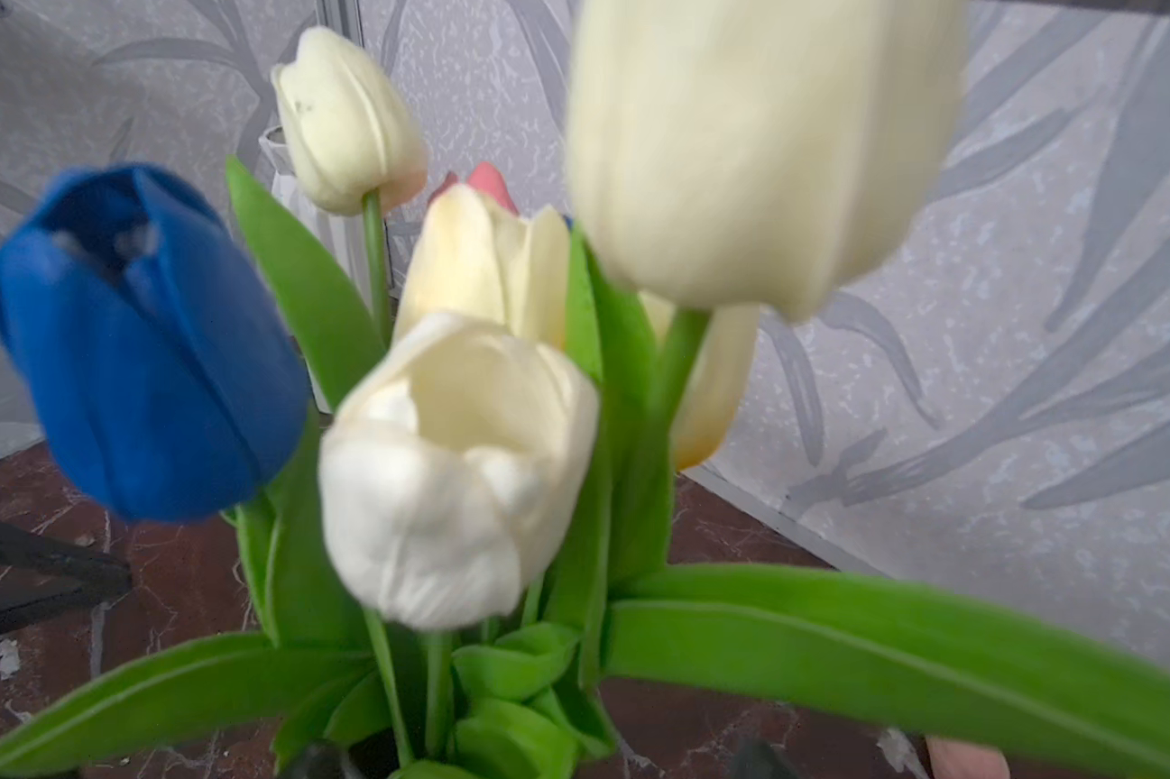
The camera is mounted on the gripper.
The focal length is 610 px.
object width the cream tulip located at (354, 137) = 3.1 cm.
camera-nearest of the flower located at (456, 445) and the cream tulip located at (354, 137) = The flower.
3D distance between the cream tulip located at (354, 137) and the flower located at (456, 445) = 11.5 cm.
